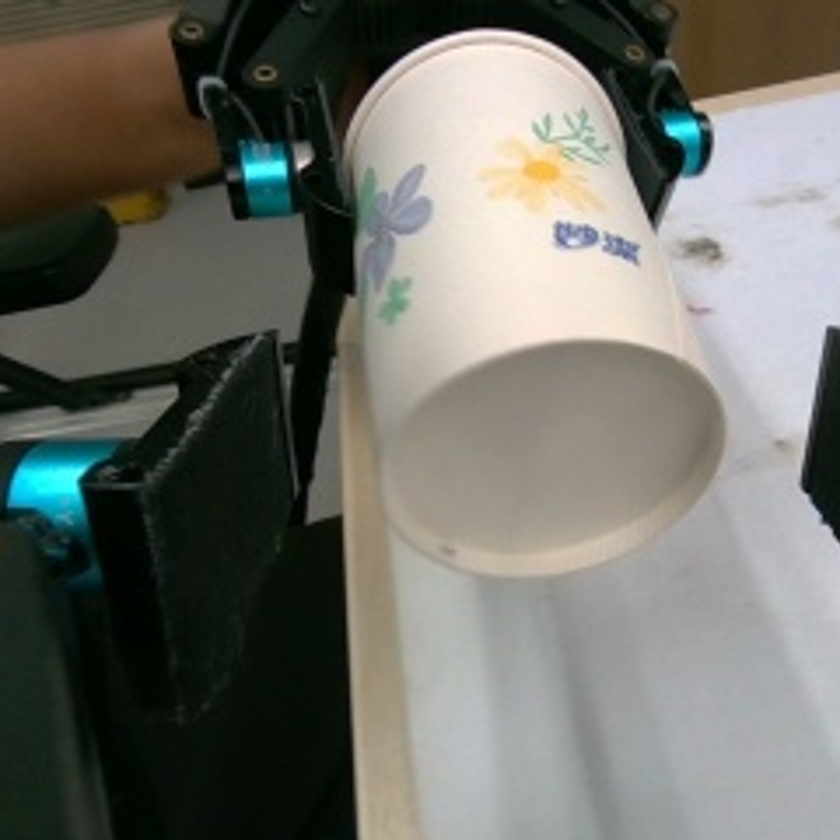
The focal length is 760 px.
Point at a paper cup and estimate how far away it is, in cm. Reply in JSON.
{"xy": [544, 400], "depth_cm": 10.7}
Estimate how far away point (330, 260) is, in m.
0.15
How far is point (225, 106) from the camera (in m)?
0.15
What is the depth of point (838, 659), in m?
0.20
